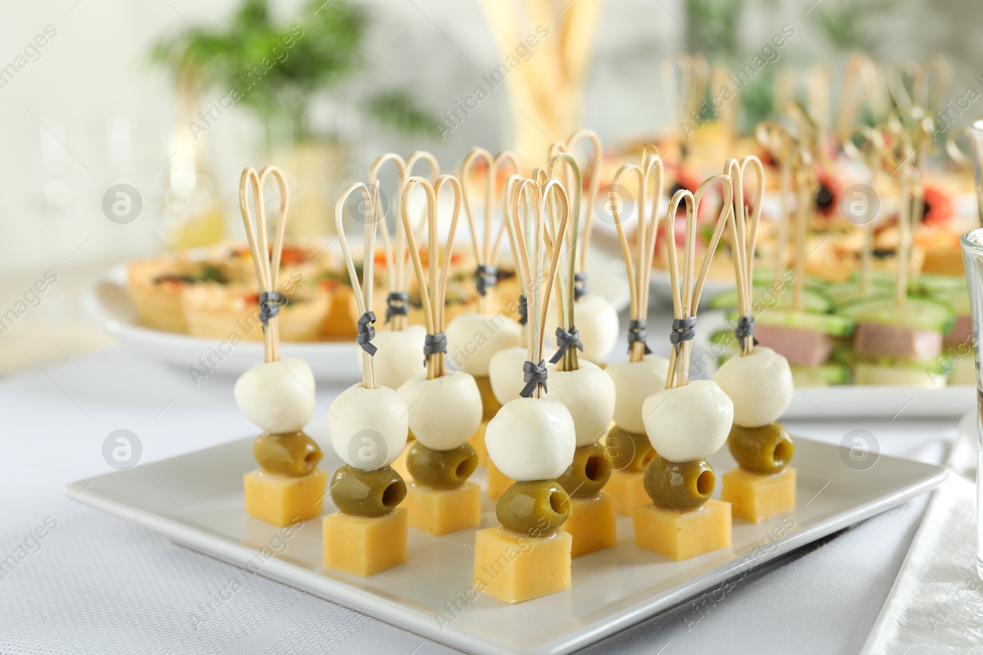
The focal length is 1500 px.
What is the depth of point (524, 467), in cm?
41.1
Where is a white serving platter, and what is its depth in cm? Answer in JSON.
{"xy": [248, 353], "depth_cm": 63.2}
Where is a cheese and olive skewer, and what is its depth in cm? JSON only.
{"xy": [532, 441], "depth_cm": 40.7}
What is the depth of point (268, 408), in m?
0.469
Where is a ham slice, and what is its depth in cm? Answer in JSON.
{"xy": [896, 342], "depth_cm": 58.2}
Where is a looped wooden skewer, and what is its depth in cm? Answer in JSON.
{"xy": [536, 264], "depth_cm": 41.5}
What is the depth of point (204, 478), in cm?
50.7
